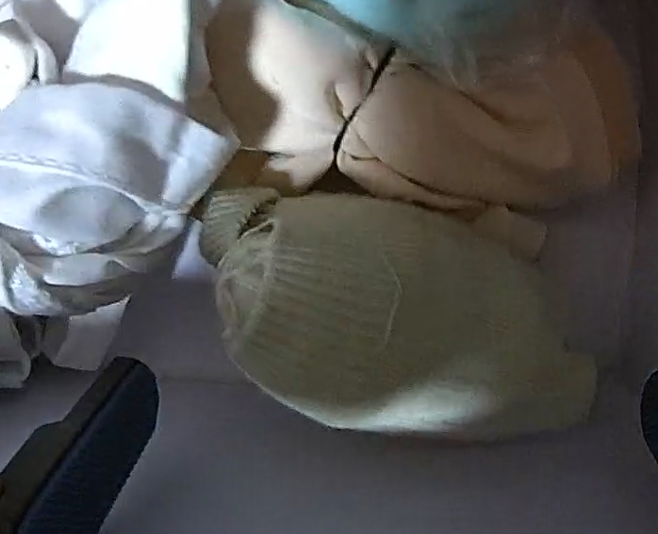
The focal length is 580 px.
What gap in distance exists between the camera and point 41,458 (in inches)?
2.97

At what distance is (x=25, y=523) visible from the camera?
0.208ft

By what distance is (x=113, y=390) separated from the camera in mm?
95

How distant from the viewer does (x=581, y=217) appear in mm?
148
